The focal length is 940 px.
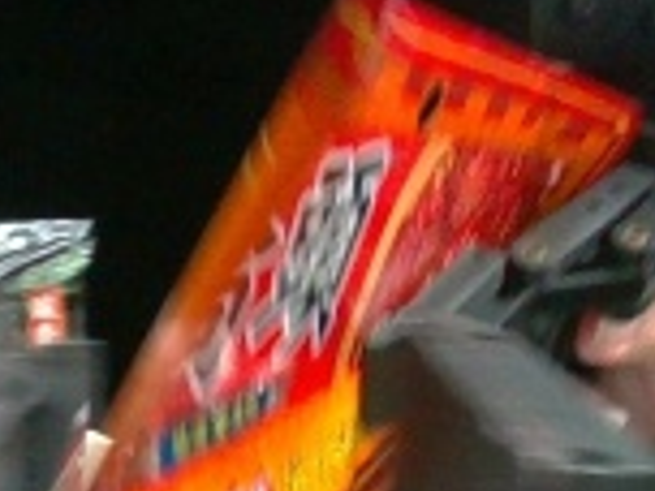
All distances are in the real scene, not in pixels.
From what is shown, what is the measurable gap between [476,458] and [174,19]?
3.541 feet

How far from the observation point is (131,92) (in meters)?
1.136

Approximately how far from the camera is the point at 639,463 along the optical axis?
0.081 m

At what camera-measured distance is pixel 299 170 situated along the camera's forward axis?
0.478 feet

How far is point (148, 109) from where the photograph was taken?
1.134 meters

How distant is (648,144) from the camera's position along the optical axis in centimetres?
24.7

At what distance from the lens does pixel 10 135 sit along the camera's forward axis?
1.175 m

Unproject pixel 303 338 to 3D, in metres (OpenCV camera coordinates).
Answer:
(-0.004, 0.015, 0.155)

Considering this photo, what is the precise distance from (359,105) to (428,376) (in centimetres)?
6.5

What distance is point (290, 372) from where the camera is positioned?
15.4cm

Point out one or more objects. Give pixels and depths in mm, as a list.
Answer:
- packet [290, 307]: 151 mm

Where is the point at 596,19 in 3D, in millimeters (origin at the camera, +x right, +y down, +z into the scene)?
(63, -54, 256)

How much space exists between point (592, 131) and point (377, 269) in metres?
0.084

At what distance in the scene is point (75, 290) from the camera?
40.2 centimetres

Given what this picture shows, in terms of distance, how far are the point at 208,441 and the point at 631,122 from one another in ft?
0.484
